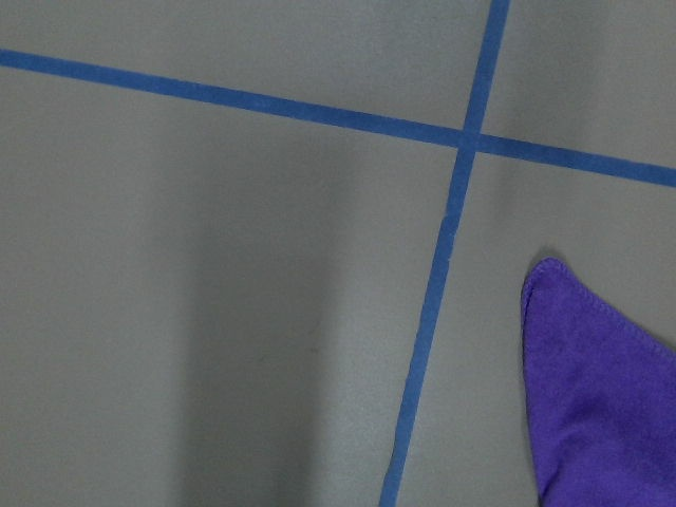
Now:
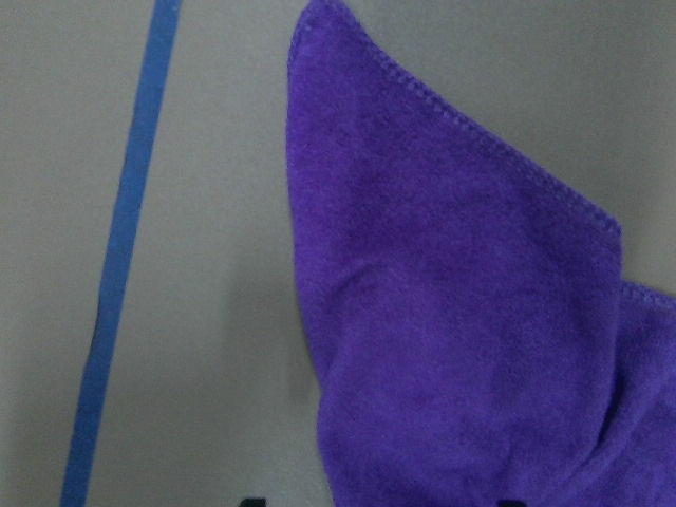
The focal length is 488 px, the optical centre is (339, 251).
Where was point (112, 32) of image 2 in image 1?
[405, 286]
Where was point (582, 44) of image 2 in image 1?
out of view
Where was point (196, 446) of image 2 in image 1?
out of view
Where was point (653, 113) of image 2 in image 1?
out of view
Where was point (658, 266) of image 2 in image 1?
out of view
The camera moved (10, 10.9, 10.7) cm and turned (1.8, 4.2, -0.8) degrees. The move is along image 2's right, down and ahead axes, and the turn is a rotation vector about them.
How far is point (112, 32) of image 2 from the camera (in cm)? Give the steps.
In image 1: (405, 286)
Lens distortion: small
Without the rotation = (405, 286) rotated by (-1.8, -4.2, 0.8) degrees = (368, 302)
Shift in y = 302 − 32 = 270 px
Pixels from centre = 302 − 251 = 51 px
Depth = (focal length × move down − pixels from centre × move ahead) ÷ shift = (488 × 10.9 − 51 × 10.7) ÷ 270 = (5319.2 − 545.7) ÷ 270 = 4773.5 ÷ 270 = 17.7 cm
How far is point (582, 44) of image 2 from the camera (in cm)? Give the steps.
In image 1: out of view, so can't triangulate
Depth by eye ≈ 17.4 cm
